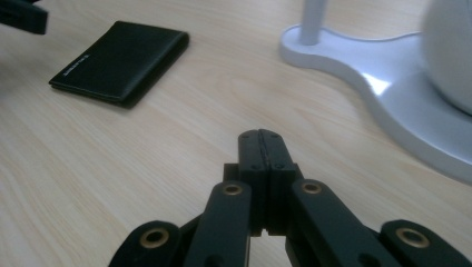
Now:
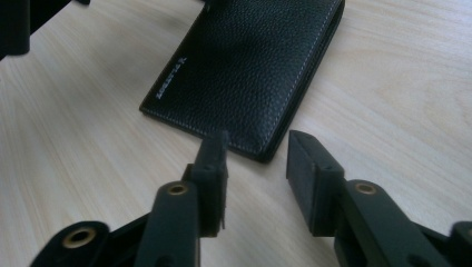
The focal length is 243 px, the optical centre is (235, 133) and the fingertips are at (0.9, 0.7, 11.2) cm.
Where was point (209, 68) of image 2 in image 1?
[103, 60]
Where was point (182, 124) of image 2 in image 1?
[77, 88]
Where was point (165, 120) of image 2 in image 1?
[66, 87]
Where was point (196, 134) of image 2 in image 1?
[87, 93]
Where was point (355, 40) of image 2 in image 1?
[194, 56]
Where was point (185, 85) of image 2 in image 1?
[85, 68]
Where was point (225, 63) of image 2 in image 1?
[113, 58]
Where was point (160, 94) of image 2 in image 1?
[67, 73]
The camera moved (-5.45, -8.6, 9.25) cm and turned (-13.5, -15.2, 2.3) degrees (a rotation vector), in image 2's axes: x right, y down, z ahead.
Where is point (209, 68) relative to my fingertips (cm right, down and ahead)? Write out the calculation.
Same point in image 1: (103, 60)
Lens distortion: small
Without the rotation = (103, 60) rotated by (13.5, 15.2, -2.3) degrees = (165, 8)
Parallax in y = 8 − 68 = -60 px
Pixels from centre = 8 − 133 = -125 px
Depth = (focal length × move down − pixels from centre × move ahead) ÷ parallax = (243 × (-8.6) − (-125) × 9.25) ÷ (-60) = (-2089.8 − (-1156.25)) ÷ (-60) = -933.55 ÷ (-60) = 15.6 cm
Right of the camera = (x − centre x) × depth ÷ focal length = (209 − 235) × 15.6 ÷ 243 = -1.7 cm
Down from the camera = (y − centre y) × depth ÷ focal length = (68 − 133) × 15.6 ÷ 243 = -4.2 cm
Offset = (right, down, depth) − fingertips = (-1.7, -4.2, 15.6) − (0.9, 0.7, 11.2) = (-2.6, -4.9, 4.4) cm
Would closing now pinch that exact spot? no
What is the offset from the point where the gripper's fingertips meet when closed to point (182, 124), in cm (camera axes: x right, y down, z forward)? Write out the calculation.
Same point in image 1: (77, 88)
Lens distortion: small
Without the rotation = (77, 88) rotated by (13.5, 15.2, -2.3) degrees = (147, 40)
Parallax in y = 40 − 124 = -84 px
Pixels from centre = 40 − 133 = -93 px
Depth = (focal length × move down − pixels from centre × move ahead) ÷ parallax = (243 × (-8.6) − (-93) × 9.25) ÷ (-84) = (-2089.8 − (-860.25)) ÷ (-84) = -1229.55 ÷ (-84) = 14.6 cm
Right of the camera = (x − centre x) × depth ÷ focal length = (182 − 235) × 14.6 ÷ 243 = -3.2 cm
Down from the camera = (y − centre y) × depth ÷ focal length = (124 − 133) × 14.6 ÷ 243 = -0.5 cm
Offset = (right, down, depth) − fingertips = (-3.2, -0.5, 14.6) − (0.9, 0.7, 11.2) = (-4.1, -1.2, 3.4) cm
Would closing now pinch that exact spot? no
